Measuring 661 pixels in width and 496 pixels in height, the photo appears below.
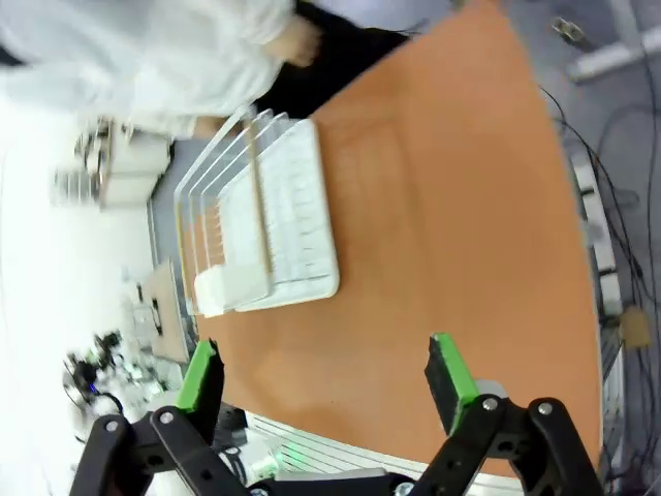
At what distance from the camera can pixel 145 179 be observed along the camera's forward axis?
3436 millimetres

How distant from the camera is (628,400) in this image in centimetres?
81.6

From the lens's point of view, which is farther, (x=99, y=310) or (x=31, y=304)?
(x=99, y=310)

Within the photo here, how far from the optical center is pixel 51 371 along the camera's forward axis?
8.356 ft

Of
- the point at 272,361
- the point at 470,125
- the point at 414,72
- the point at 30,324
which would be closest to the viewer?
the point at 470,125

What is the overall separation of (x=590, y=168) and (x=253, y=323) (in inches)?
41.70

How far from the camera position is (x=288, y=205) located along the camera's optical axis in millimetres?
698

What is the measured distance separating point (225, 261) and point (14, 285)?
2.907m

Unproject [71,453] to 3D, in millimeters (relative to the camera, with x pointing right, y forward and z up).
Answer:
(-2402, 2490, -1833)

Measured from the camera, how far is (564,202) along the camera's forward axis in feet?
1.050

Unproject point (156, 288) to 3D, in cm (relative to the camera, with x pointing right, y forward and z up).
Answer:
(-107.9, 212.6, -20.8)

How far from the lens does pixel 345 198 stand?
586 millimetres

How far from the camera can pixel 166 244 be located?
3512mm

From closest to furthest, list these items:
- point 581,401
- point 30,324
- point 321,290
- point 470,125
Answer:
point 581,401, point 470,125, point 321,290, point 30,324

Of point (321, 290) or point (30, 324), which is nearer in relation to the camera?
point (321, 290)

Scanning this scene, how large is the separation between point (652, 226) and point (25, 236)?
411.7 centimetres

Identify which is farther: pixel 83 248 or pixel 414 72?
pixel 83 248

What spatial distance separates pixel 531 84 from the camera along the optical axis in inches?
13.07

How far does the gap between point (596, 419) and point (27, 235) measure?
3.825 meters

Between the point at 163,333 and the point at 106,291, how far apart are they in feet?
5.179

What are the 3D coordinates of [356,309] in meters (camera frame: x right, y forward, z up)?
(0.041, 0.581, -0.085)

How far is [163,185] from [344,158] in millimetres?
3550

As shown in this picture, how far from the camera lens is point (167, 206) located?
3.456m
